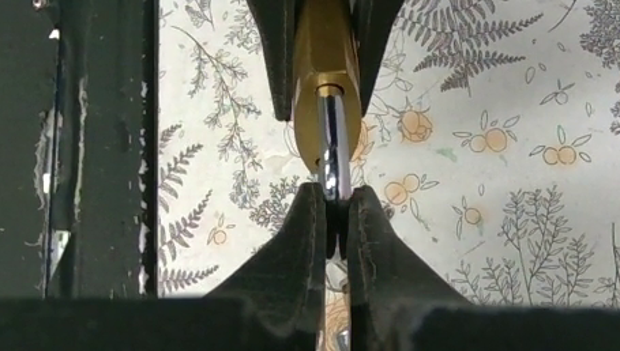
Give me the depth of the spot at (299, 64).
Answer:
about 14.9 cm
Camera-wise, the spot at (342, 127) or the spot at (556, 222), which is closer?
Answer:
the spot at (342, 127)
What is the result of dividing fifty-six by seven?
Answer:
Fifty-six divided by seven is eight.
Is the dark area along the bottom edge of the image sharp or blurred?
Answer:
It is blurred.
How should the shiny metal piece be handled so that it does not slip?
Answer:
With a firm, steady grip.
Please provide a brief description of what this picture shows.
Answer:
Dark gripper fingers close around a shiny silver metal piece attached to a brass-coloured body, above a pale surface printed with ferns and orange fruit.
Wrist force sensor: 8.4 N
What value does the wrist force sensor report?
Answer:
The wrist force sensor reports 8.4 N.
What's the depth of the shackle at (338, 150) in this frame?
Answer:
about 13.7 cm
